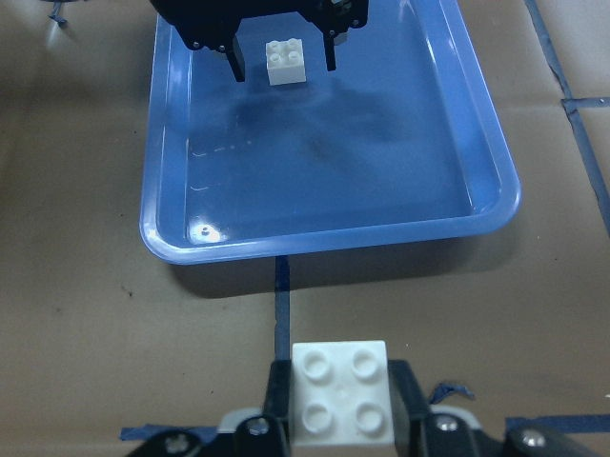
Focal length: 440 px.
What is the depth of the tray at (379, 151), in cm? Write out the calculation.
Real size: about 26.3 cm
Edge pixels: (147, 143), (495, 113)
Apparent size = sqrt((495 - 147)^2 + (143 - 113)^2) = 349 px
Distance from the camera = focal length * real size / apparent size = 440 * 26.3 / 349 = 33.2 cm
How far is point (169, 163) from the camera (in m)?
0.346
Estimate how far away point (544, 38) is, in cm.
40.0
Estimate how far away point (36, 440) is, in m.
0.279
